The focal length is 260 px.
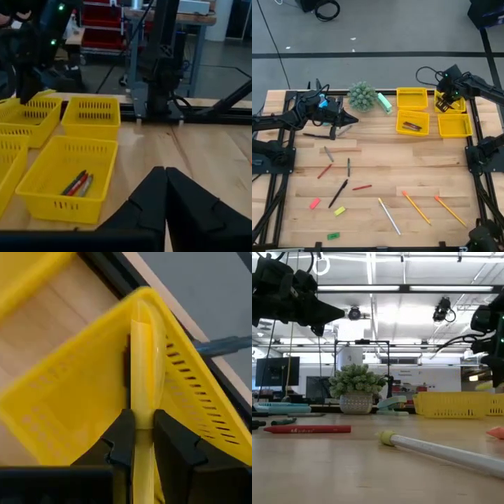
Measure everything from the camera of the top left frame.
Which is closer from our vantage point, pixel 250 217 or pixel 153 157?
pixel 250 217

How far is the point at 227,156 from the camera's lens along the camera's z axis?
0.54 m

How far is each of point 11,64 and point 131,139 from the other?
273 mm

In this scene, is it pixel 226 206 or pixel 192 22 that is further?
pixel 192 22

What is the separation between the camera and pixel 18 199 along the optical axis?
15.76 inches

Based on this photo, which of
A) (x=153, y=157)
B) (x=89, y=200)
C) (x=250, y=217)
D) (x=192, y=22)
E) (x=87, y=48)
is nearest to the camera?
(x=89, y=200)

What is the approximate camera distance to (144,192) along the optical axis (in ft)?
0.26

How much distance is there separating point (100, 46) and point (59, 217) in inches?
138.08

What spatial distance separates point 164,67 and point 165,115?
119mm

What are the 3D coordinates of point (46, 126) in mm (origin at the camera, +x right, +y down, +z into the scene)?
(-157, 2, 536)

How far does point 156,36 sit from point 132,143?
248 mm

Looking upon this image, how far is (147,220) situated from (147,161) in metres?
0.45

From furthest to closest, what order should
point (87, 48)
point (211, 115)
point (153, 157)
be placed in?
1. point (87, 48)
2. point (211, 115)
3. point (153, 157)

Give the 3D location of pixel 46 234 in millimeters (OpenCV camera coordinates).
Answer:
(-11, 15, 36)

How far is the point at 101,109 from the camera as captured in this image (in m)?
0.65

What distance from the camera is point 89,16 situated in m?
3.49

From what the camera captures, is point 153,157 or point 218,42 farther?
point 218,42

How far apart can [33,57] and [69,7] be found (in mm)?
103

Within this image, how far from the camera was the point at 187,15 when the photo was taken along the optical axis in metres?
2.19

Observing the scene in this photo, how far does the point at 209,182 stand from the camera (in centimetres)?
46.0

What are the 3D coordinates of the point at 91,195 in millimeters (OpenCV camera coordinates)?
(-53, 108, 414)

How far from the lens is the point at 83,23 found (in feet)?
11.58

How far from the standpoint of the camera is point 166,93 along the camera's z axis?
0.65 meters
